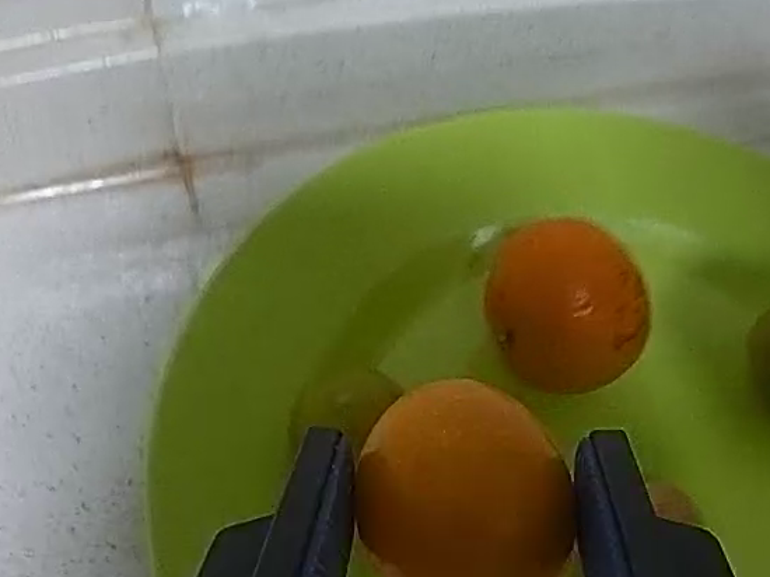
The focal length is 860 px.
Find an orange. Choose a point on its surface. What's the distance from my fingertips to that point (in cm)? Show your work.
Where the fingertips would meet: at (461, 457), depth ≈ 13.1 cm
Orange: at (461, 482), depth ≈ 10.8 cm
Forward = object depth - fingertip depth = 10.8 - 13.1 = -2.3 cm
Right of the fingertips ≈ 0.0 cm
Down from the fingertips ≈ -0.3 cm
Distance = sqrt(forward^2 + right^2 + down^2) = sqrt((-2.3)^2 + 0.0^2 + (-0.3)^2) = 2.3 cm
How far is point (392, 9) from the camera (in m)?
0.24
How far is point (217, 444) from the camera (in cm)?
17.8
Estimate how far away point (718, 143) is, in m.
0.26
